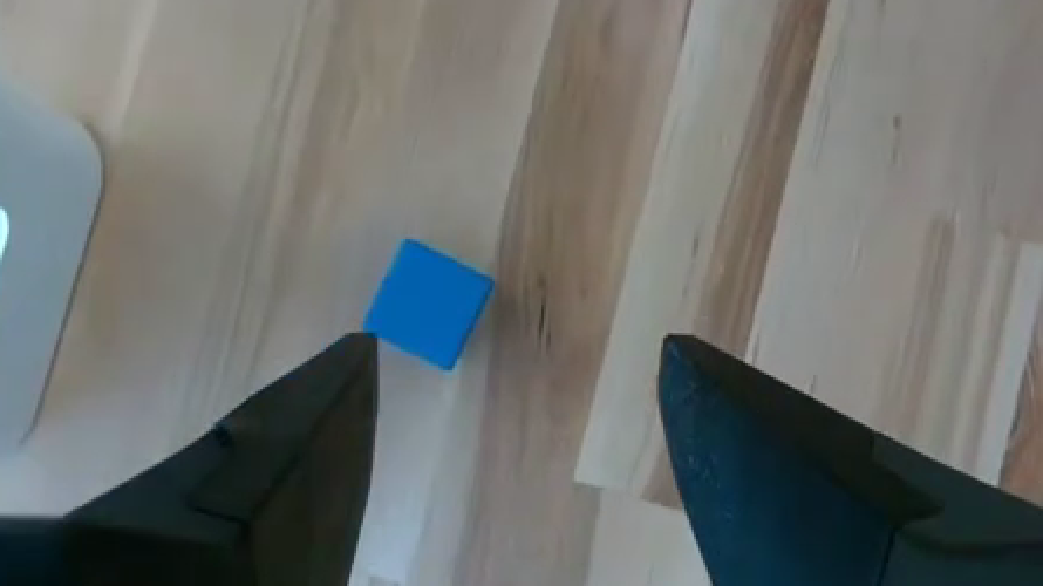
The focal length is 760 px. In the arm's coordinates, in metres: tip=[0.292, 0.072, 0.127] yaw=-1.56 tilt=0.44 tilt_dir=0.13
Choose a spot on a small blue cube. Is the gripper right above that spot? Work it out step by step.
Small blue cube: pixel (434, 291)
Where the gripper would land: (519, 338)
Error right in the image ≈ -0.025 m
Error up in the image ≈ 0.015 m
Image right, in the arm's axes = (cos(yaw), sin(yaw)) = (cos(-1.56), sin(-1.56)) = (0.011, -1.000)
Image up, in the arm's axes = (-sin(yaw), cos(yaw)) = (1.000, 0.011)
Move = error right × image right + error up × image up = -0.025 × (0.011, -1.000) + 0.015 × (1.000, 0.011) = (0.015, 0.025) m
Target = tip + move = (0.292, 0.072) + (0.015, 0.025) = (0.307, 0.097) m
Length of the move = √(0.015² + 0.025²) = 0.029 m
Lined up (within 0.02 m)? 0.029 ≥ 0.02, so no
